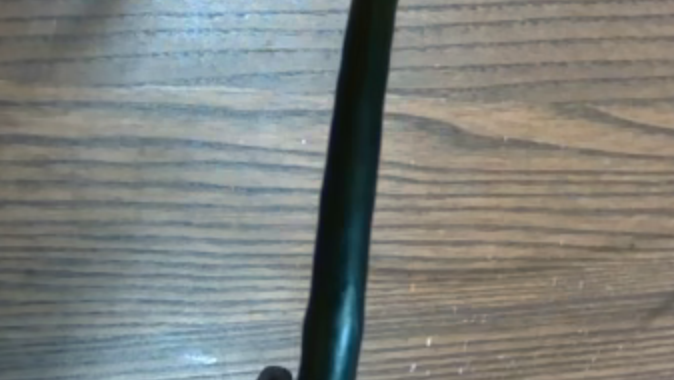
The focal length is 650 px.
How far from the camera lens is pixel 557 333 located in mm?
250

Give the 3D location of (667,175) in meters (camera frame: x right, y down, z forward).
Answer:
(0.125, -0.006, 0.250)

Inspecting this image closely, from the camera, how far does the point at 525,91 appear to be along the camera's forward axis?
217mm

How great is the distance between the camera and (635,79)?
0.762 ft

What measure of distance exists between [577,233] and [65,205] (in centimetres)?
17.6

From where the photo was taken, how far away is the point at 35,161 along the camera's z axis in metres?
0.169

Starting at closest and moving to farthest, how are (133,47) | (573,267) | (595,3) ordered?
(133,47), (595,3), (573,267)

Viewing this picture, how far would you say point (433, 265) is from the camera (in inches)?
8.74

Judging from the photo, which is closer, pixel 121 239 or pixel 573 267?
pixel 121 239

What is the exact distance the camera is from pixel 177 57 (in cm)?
17.5

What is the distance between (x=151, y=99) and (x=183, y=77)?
1.1 cm

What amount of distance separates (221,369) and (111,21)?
10.9 cm

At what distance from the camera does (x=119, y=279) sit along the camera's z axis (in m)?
0.185

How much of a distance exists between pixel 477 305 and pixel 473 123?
0.066 metres

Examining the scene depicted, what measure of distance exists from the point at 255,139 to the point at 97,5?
0.183ft

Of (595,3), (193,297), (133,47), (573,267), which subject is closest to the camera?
(133,47)

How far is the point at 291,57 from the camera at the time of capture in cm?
18.6

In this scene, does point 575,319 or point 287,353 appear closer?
point 287,353

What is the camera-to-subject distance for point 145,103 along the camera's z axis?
17.5cm

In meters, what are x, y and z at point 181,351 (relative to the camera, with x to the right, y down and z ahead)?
(-0.048, 0.049, 0.197)

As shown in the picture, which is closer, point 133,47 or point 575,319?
point 133,47

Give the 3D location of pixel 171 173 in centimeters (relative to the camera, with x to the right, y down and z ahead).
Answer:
(-4.7, -0.5, 18.2)

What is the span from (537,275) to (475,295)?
0.085 feet
